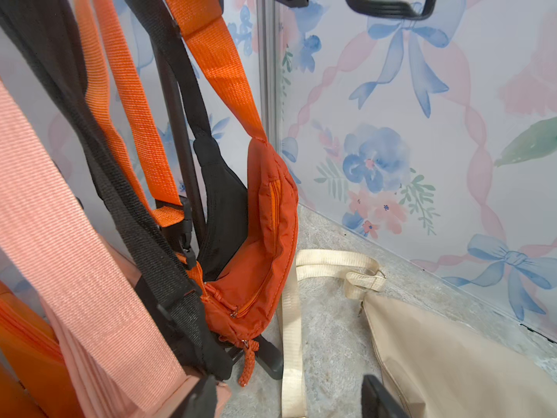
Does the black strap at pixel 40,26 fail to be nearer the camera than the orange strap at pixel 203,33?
No
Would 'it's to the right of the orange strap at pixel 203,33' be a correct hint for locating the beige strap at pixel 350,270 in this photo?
Yes
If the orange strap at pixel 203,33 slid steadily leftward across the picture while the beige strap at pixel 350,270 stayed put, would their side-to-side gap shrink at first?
No
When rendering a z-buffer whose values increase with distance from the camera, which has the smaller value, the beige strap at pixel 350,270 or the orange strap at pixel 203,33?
The orange strap
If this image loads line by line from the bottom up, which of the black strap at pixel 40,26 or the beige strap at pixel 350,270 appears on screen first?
The beige strap
